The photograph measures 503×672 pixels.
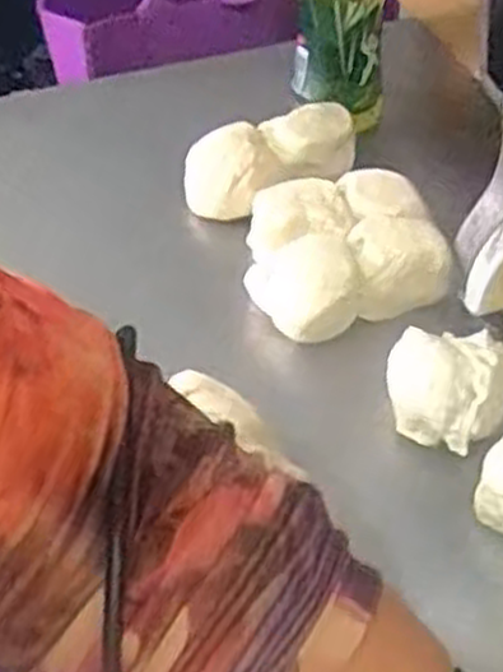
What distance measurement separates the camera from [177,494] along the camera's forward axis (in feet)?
0.934

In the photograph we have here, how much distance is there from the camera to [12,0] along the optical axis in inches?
70.63

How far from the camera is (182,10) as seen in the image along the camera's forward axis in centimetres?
89.9

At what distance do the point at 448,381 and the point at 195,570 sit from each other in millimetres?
288

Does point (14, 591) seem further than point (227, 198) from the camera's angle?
No

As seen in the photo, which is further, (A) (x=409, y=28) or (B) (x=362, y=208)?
(A) (x=409, y=28)

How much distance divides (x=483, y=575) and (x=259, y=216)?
266 millimetres

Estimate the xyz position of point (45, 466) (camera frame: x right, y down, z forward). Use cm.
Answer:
(-5.5, 3.4, 27.5)

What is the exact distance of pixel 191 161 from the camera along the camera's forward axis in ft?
2.272

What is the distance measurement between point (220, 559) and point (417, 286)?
0.356 metres

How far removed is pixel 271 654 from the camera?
0.903ft

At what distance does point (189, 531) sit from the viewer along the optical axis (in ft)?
0.921

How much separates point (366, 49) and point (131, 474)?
1.657ft

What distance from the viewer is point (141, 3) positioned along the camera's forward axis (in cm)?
86.4

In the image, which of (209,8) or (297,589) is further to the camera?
(209,8)

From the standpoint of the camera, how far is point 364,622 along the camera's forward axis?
0.956 feet

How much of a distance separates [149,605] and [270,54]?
0.625 meters

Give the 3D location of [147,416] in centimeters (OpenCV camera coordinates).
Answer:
(-3.0, 2.3, 29.6)

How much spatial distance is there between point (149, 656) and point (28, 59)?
1.704 metres

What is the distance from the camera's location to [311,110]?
705 millimetres

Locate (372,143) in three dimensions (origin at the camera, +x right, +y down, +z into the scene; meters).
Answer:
(0.103, -0.164, 0.843)

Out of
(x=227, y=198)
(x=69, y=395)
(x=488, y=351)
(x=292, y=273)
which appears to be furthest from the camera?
(x=227, y=198)

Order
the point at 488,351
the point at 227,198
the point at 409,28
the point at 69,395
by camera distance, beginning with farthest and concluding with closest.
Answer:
the point at 409,28
the point at 227,198
the point at 488,351
the point at 69,395
